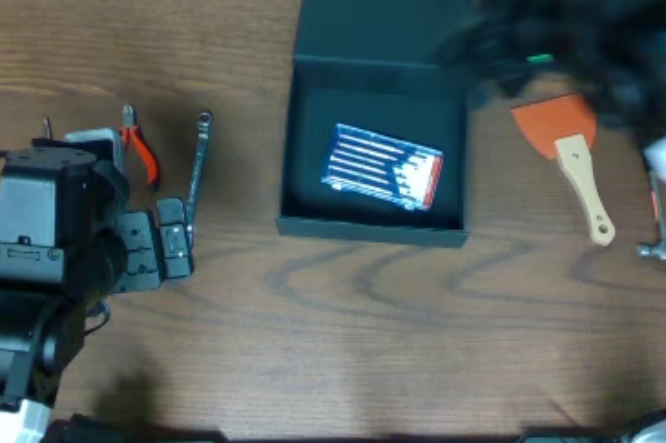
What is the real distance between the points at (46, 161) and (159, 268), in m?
0.159
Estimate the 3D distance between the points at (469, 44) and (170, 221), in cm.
28.1
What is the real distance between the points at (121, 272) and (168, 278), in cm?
4.3
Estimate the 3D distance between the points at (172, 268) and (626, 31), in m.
0.406
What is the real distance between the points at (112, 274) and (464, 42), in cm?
31.1
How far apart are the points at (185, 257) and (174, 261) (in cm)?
1.0
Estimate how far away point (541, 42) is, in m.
0.552
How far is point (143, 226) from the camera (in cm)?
65.1
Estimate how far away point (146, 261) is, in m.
0.656
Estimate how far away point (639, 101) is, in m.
0.440
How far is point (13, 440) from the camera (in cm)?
46.8
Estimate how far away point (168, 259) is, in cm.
67.6
